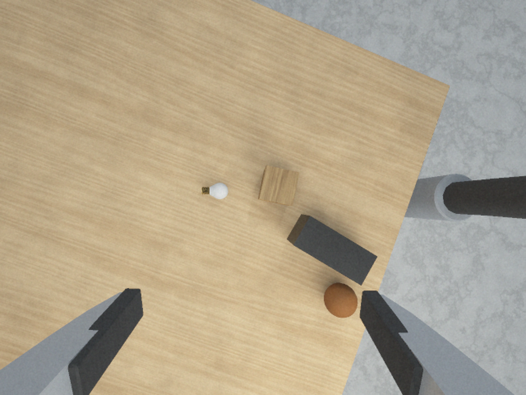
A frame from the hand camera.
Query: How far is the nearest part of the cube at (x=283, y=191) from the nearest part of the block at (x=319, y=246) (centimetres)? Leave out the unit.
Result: 3.1
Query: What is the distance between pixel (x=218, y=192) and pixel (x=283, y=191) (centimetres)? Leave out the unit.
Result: 11.1
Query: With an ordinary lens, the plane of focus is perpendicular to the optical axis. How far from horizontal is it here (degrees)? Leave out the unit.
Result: 4
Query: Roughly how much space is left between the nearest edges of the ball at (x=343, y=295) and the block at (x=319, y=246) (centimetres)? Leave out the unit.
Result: 1.3
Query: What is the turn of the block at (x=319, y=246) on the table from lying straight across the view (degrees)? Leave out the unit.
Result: 31
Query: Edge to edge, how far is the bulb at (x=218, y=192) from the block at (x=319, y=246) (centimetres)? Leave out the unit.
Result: 13.5
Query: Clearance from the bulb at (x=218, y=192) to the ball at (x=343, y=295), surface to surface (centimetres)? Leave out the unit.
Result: 24.2
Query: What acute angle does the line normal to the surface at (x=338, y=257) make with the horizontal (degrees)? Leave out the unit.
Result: 90
